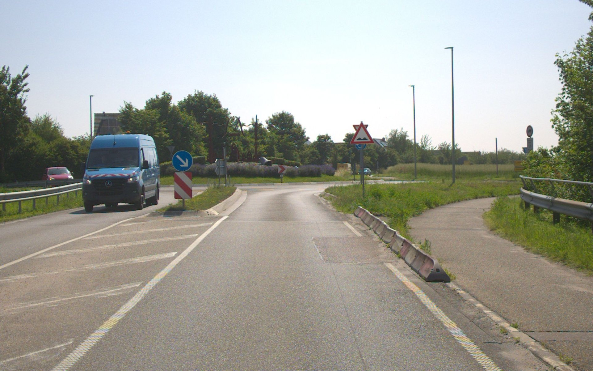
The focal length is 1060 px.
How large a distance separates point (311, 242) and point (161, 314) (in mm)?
9169

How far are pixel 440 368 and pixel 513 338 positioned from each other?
1514 millimetres

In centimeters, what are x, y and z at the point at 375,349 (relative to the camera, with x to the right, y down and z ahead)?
(67, 137, 870)

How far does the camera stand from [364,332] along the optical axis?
9.56 meters

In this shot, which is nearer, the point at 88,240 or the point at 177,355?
the point at 177,355

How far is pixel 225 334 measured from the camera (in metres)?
9.41

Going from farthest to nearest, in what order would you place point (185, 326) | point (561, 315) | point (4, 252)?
point (4, 252)
point (561, 315)
point (185, 326)

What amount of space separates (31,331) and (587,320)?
5221mm

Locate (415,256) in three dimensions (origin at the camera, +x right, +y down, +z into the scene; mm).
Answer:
(1830, 1119, 15959)

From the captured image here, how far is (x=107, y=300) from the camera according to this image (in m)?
11.6

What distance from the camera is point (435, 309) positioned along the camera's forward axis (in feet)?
36.0

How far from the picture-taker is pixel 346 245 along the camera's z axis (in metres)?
19.3

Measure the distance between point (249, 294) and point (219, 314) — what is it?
147cm

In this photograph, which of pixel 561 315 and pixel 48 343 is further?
pixel 561 315

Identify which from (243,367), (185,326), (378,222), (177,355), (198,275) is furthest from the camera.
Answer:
(378,222)

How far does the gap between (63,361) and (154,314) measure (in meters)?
2.49

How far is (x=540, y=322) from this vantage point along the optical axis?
32.7 feet

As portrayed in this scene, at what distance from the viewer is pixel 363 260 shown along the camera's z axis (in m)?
16.5

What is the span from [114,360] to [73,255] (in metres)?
9.18

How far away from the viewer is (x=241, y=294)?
1217cm

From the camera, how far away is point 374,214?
27.6m

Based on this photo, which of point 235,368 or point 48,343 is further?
point 48,343

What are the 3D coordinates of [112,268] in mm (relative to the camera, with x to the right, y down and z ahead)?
(-2594, 1227, 15066)
